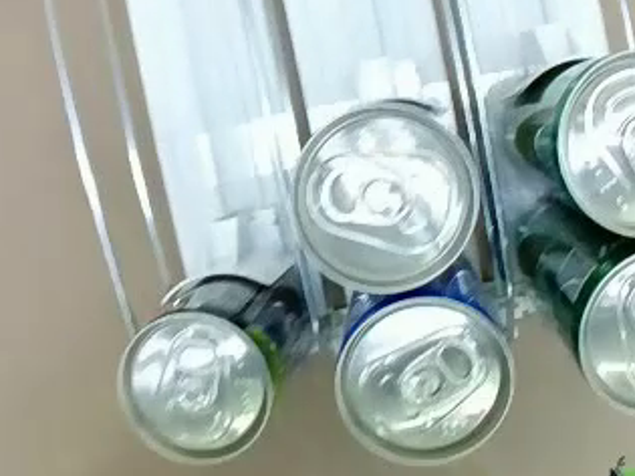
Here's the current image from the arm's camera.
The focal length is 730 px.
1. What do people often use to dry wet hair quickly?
A hair dryer
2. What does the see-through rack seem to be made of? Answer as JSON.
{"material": "clear plastic"}
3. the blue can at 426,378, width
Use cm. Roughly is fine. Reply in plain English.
The blue can at 426,378 is approximately 5 centimeters in width.
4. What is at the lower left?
It is a drink can with a dark body and a bit of green.
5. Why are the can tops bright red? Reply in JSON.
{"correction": "The can tops are not red; they are silver."}
